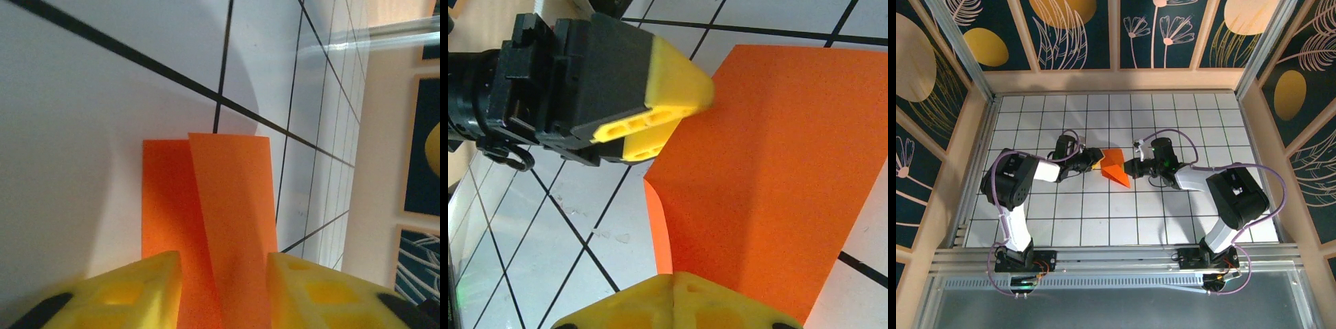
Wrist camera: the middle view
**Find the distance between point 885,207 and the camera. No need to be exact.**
130 millimeters

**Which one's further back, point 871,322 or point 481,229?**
point 481,229

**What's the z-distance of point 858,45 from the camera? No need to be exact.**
163 millimeters

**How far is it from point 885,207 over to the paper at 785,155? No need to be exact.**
45 millimeters

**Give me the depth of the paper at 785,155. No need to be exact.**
146 millimeters

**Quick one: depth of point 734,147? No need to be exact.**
153 millimeters

